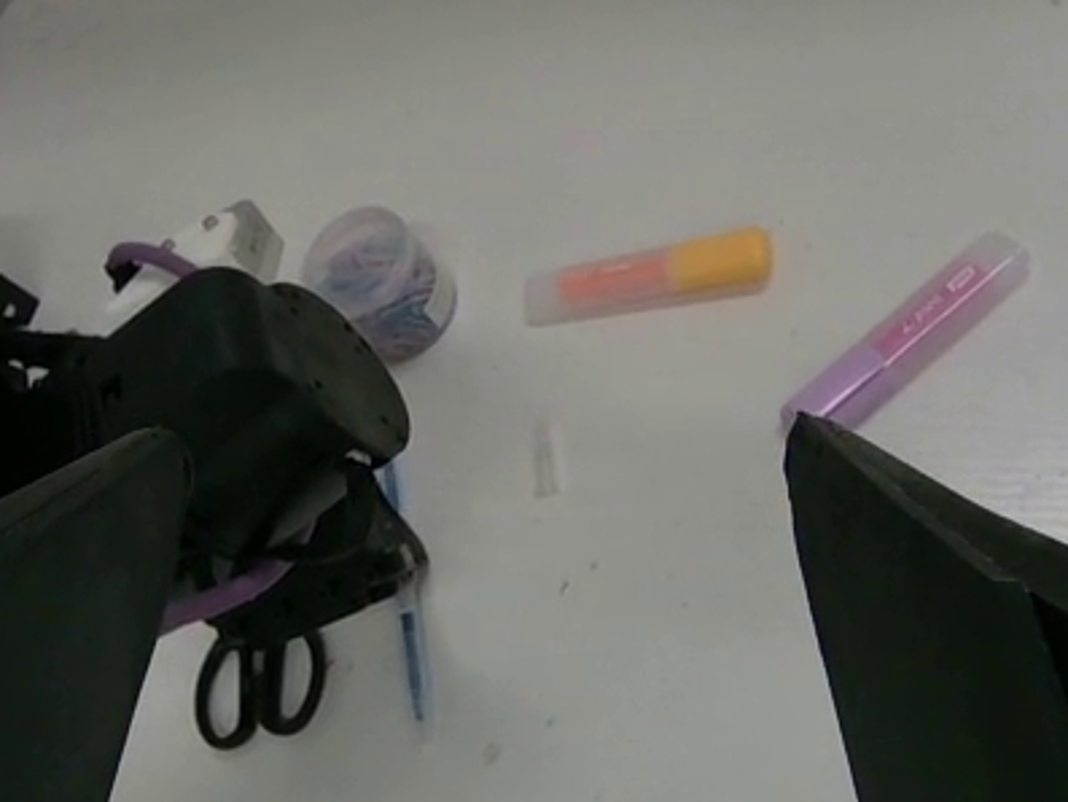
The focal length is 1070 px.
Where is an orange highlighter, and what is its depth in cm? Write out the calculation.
Location: (727, 262)
Edges: (526, 308), (771, 254)
Span in the image = sqrt((771 - 526)**2 + (308 - 254)**2) = 251 px
Physical span ~ 12.0 cm
Depth = focal length * physical span / span in the image = 1070 * 12.0 / 251 = 51.2 cm
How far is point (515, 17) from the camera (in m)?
0.641
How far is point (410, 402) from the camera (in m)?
0.520
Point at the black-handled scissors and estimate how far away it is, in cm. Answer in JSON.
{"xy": [262, 671], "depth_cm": 46.9}
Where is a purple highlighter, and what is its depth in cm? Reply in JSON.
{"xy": [991, 267], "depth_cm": 42.1}
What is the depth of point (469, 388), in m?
0.508
